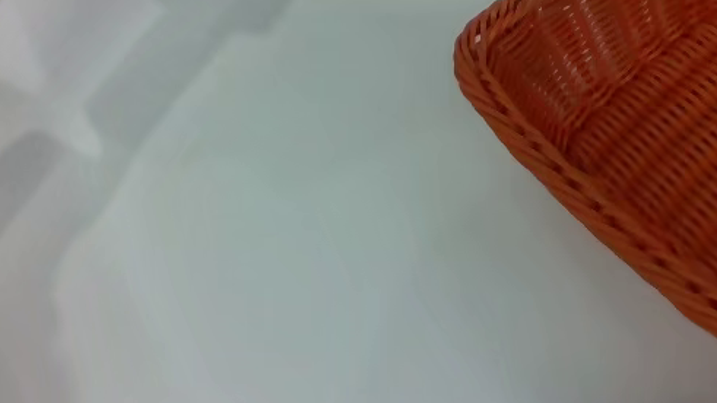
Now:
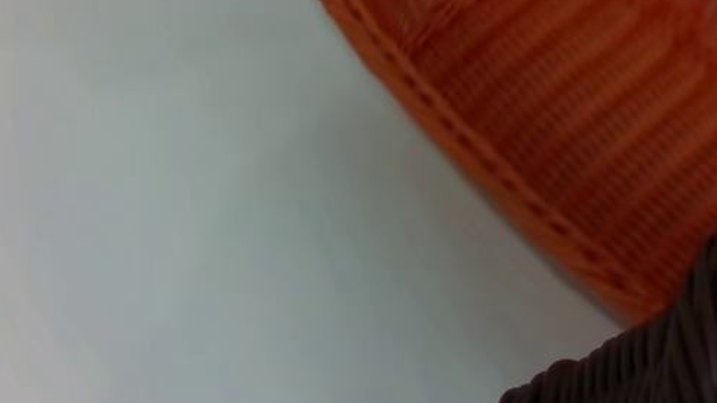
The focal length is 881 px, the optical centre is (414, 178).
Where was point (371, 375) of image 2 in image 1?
out of view
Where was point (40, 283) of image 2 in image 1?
[241, 373]
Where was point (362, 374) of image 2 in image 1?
out of view
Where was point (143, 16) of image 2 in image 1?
[323, 127]
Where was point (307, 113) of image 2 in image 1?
[471, 201]
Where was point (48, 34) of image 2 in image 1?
[245, 150]
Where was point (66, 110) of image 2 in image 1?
[260, 216]
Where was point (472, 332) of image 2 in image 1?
out of view
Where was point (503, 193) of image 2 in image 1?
[658, 267]
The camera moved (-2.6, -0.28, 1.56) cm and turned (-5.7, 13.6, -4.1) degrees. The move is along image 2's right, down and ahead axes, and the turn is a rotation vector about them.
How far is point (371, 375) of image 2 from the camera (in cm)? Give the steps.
Same point in image 1: out of view, so can't triangulate
Depth by eye: about 38.7 cm
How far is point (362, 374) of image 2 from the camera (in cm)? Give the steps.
Same point in image 1: out of view, so can't triangulate
Depth by eye: about 38.8 cm
